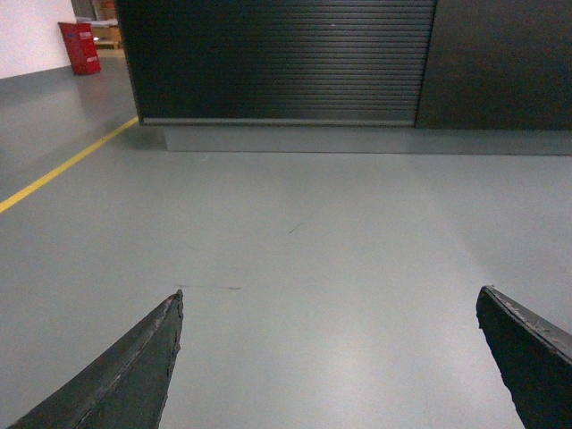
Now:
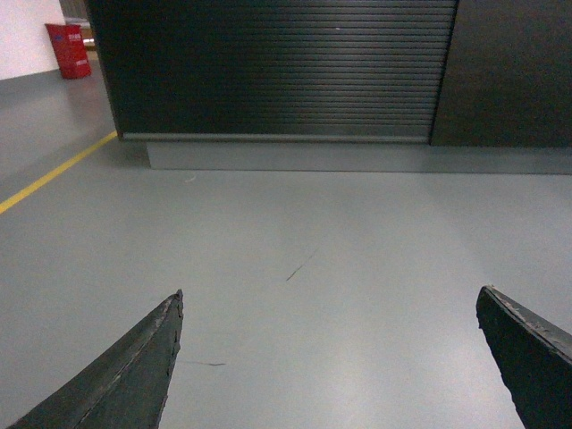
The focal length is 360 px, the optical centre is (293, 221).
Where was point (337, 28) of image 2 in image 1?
[332, 24]
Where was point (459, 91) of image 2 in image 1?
[441, 80]
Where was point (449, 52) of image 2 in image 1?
[430, 45]
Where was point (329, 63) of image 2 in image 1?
[326, 56]
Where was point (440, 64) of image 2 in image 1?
[422, 56]
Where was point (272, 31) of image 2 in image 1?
[276, 27]
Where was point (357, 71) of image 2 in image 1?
[351, 63]
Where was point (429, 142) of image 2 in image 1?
[414, 125]
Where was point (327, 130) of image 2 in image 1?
[325, 115]
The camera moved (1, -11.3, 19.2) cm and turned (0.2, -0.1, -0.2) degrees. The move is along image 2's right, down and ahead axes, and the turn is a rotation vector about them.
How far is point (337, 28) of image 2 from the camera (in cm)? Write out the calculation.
In image 1: (332, 24)
Lens distortion: small
Corrected for the turn = (332, 24) rotated by (-0.2, 0.1, 0.2) degrees = (333, 26)
Parallax in x = 333 − 337 = -4 px, too small to triangulate
Depth ≈ 129.1 cm
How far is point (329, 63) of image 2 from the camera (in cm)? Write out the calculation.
In image 1: (326, 56)
Lens distortion: small
Corrected for the turn = (326, 56) rotated by (-0.2, 0.1, 0.2) degrees = (327, 58)
Parallax in y = 58 − 63 = -5 px, too small to triangulate
Depth ≈ 135.0 cm
